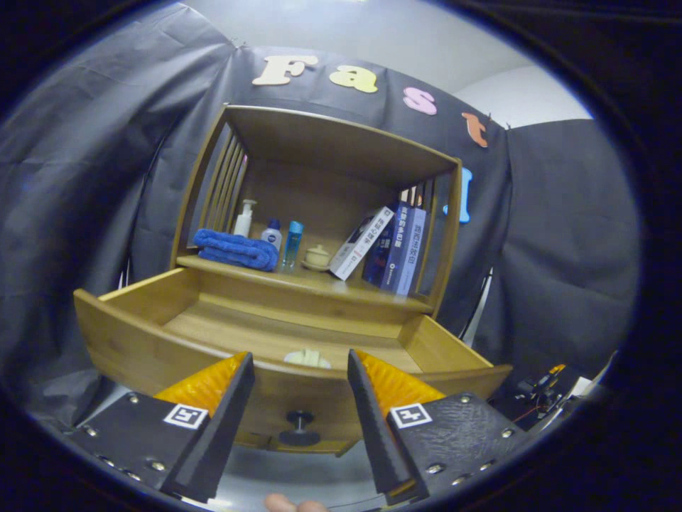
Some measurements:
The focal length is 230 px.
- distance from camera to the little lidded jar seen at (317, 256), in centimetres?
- 65 centimetres
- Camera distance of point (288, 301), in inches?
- 19 inches
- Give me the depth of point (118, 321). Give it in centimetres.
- 13 centimetres
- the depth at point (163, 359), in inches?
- 6 inches
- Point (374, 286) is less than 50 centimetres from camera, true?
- no
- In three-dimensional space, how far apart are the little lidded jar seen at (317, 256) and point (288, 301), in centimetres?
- 20 centimetres
